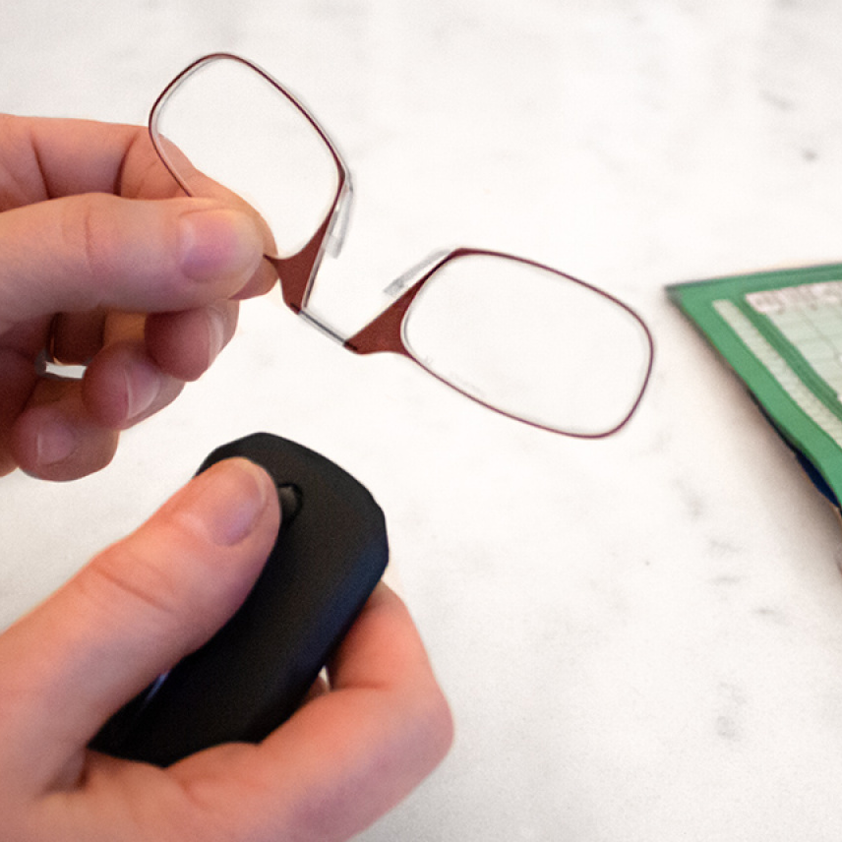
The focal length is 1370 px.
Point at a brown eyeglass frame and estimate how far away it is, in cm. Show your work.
Position in the image: (395, 312)
Endpoints: (151, 107), (616, 430)
Span in pixels = sqrt((616 - 151)^2 + (430 - 107)^2) = 566 px
Real span: about 10.3 cm
Distance = focal length * real span / span in pixels = 1370 * 10.3 / 566 = 24.9 cm
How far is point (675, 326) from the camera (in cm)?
30.1
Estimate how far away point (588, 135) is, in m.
0.359
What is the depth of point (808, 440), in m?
0.265
